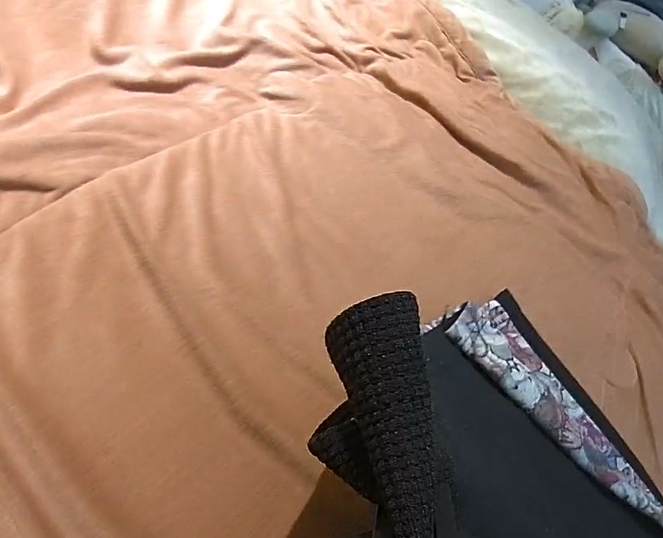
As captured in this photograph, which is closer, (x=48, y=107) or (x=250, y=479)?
(x=250, y=479)

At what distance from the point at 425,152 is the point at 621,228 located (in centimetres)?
32.1

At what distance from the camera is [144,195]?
0.958ft

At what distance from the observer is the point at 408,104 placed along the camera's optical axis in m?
0.513

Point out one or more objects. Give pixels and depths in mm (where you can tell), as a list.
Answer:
- cream sheet (563, 78): 720 mm
- orange blanket (107, 266): 248 mm
- floral-patterned garment (555, 408)
- black ribbed waistband (390, 408): 100 mm

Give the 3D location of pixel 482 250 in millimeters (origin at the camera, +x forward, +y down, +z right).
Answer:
(399, -18, 126)

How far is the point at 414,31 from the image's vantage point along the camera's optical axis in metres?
0.657

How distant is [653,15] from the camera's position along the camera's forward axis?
1.085 metres

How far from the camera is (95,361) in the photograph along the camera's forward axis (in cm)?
21.1

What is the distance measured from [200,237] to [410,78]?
0.378 m

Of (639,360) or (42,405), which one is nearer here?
(42,405)

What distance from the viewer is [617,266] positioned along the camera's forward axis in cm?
49.0

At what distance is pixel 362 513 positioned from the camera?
0.705 ft

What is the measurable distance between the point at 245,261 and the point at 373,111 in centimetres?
24.9

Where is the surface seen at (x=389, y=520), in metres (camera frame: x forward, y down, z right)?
(0.091, 0.052, 0.011)

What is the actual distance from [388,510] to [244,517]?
12.7cm

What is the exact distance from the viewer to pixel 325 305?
0.966ft
